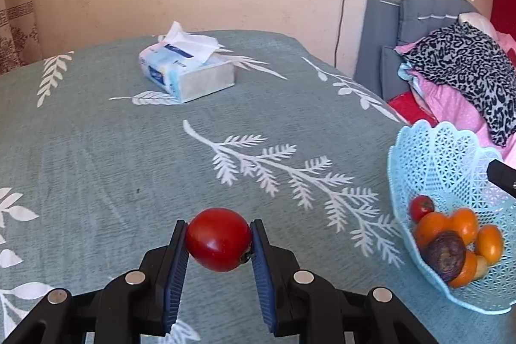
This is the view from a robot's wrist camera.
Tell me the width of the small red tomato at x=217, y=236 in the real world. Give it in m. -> about 0.028 meters
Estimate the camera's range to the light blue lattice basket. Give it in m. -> about 0.221 meters
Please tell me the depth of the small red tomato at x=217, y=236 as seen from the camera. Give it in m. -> about 0.105 meters
